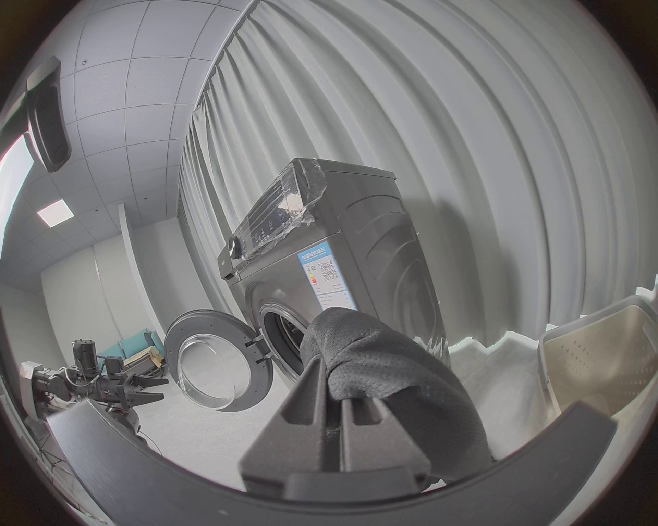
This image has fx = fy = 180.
The surface at (298, 363) lies at roughly 0.58m from the camera.
The additional distance from the camera to the surface at (201, 250), beyond the surface at (205, 208), is 0.69m.
The depth of the surface at (221, 238) is 1.52m.
The surface at (285, 353) sits 0.59m from the camera.
The surface at (221, 238) and the surface at (205, 208) are 0.41m apart.
Measured point to point, the surface at (201, 250) and the surface at (220, 185) are 1.33m apart.
The estimated distance from the surface at (415, 196) to the surface at (298, 363) is 0.78m.
